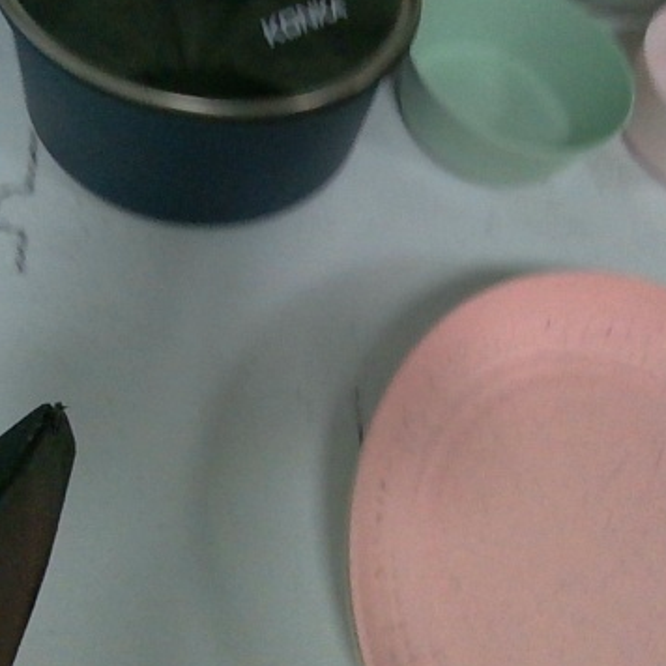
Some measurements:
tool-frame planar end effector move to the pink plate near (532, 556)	3 inches to the right and 6 inches down
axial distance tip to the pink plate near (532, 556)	4 inches
